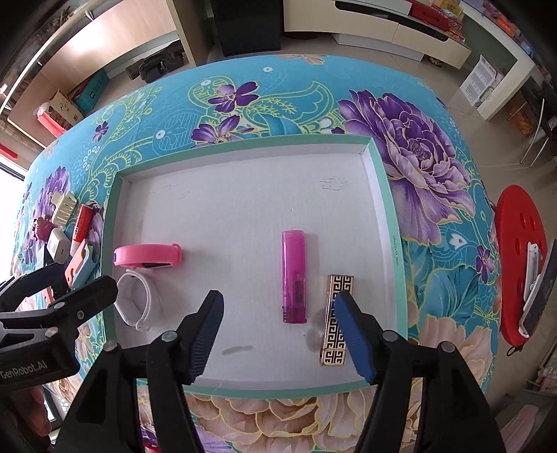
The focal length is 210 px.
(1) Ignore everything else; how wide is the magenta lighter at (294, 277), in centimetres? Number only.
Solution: 2.0
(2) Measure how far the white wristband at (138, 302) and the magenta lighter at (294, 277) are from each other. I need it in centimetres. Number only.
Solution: 16.9
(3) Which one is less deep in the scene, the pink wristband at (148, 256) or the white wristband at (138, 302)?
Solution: pink wristband
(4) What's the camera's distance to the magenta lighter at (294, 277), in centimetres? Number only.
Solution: 17.6
